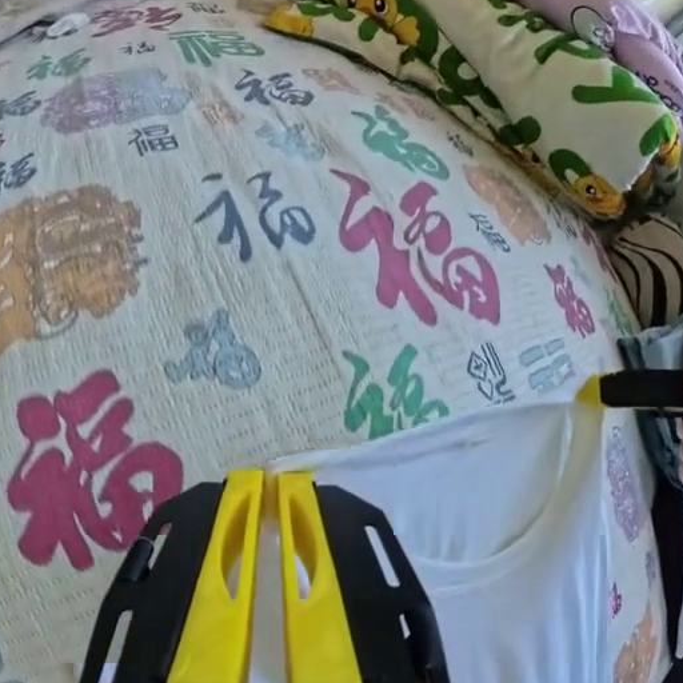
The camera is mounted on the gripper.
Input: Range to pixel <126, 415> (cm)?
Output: 24.7 cm, roughly.
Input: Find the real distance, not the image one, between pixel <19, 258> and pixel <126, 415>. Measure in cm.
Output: 19.9 cm or so.
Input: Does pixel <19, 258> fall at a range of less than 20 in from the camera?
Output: yes
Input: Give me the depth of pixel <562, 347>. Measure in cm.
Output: Roughly 53.8 cm.
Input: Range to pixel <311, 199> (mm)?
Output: The camera is 430 mm from pixel <311, 199>.
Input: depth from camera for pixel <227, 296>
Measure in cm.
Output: 32.6 cm, roughly.
